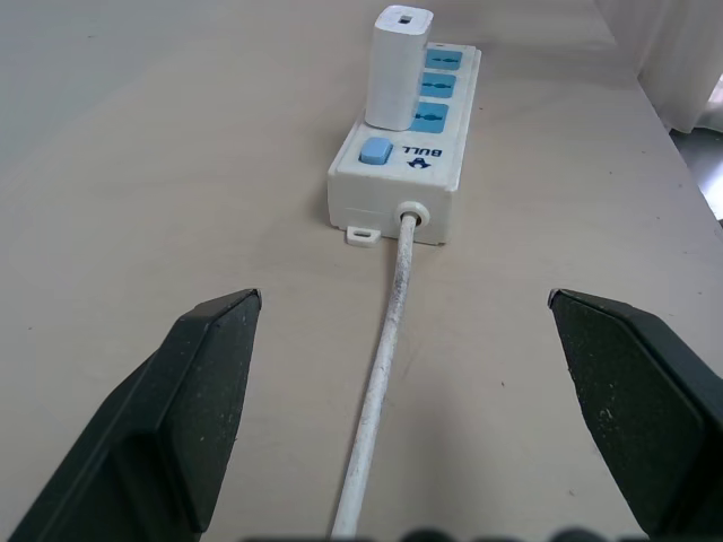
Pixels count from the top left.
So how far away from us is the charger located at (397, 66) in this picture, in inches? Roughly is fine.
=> 7 in
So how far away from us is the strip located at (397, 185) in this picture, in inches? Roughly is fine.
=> 7 in
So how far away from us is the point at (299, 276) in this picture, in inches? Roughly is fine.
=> 7 in
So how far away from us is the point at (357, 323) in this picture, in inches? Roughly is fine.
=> 7 in
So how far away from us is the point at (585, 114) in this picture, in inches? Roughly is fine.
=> 11 in
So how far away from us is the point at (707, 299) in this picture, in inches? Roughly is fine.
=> 7 in
